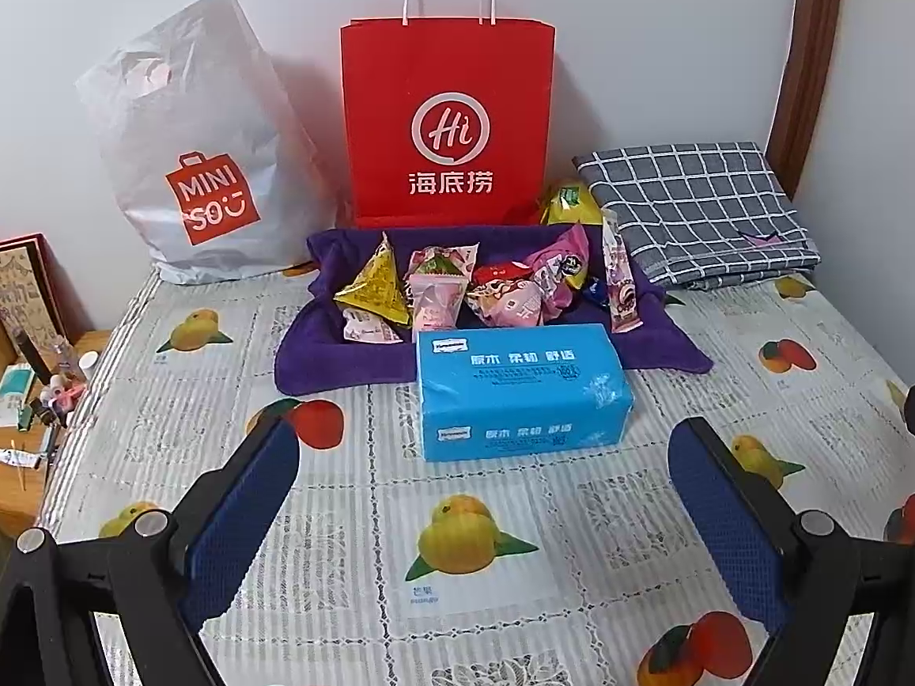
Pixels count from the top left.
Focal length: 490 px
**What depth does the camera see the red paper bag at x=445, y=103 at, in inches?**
The camera is separated from the red paper bag at x=445, y=103 by 19.1in.

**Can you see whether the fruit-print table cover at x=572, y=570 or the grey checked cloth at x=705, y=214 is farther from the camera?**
Seen from the camera, of the fruit-print table cover at x=572, y=570 and the grey checked cloth at x=705, y=214 the further one is the grey checked cloth.

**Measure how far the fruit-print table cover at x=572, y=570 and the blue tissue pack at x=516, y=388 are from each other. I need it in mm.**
The actual distance between the fruit-print table cover at x=572, y=570 and the blue tissue pack at x=516, y=388 is close to 132mm.

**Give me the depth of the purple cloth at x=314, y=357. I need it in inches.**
From the viewpoint of this photo, the purple cloth at x=314, y=357 is 15.2in away.

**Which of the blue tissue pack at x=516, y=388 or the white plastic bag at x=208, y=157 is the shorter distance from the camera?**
Between the blue tissue pack at x=516, y=388 and the white plastic bag at x=208, y=157, the one closer to the camera is the blue tissue pack.

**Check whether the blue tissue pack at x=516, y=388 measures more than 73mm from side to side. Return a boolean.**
true

